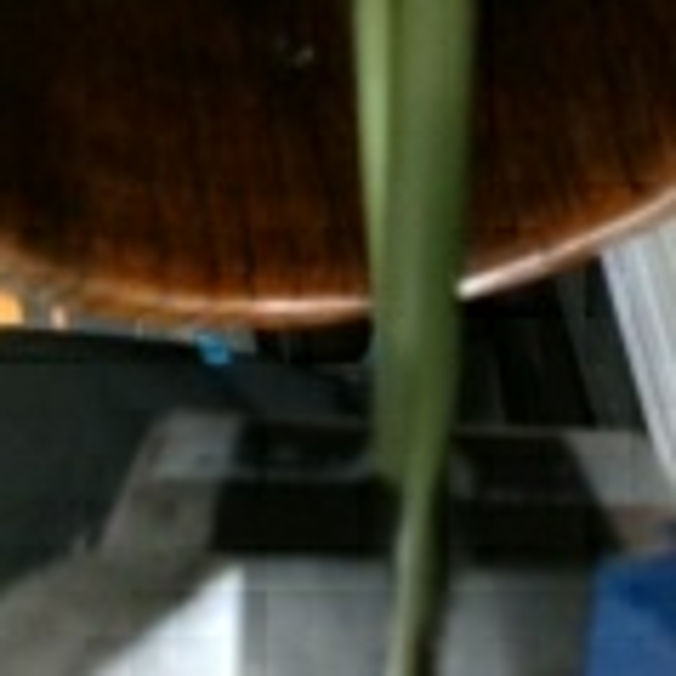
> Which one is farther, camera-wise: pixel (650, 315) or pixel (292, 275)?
Pixel (650, 315)
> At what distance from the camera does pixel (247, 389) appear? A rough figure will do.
About 117cm
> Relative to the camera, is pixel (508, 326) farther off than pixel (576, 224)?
Yep
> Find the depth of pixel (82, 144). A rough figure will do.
About 10cm
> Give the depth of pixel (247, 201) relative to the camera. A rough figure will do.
About 11cm
